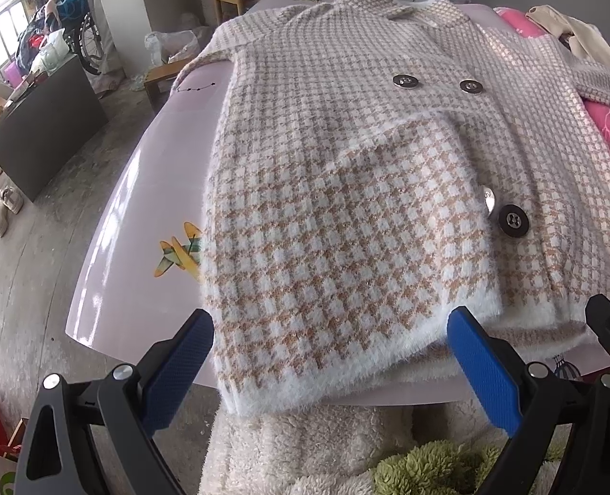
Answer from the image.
[request] Which of these is closer to the viewer: the spot at [169, 280] or the spot at [197, 91]?
[reply] the spot at [169, 280]
[request] Which of the spot at [319, 109] or the spot at [511, 273] is the shorter distance from the camera?
[reply] the spot at [511, 273]
[request] Along the viewing direction, how far away is the spot at [261, 438]?
[reply] 152mm
[request] Let me check the distance from the spot at [434, 358] to the spot at [312, 263].
[reply] 90mm
[request] How far away does the spot at [312, 263] sit from the point where this was shot?
[reply] 166mm
[request] Looking at this photo, what's the depth of the spot at [434, 358]?
[reply] 148mm
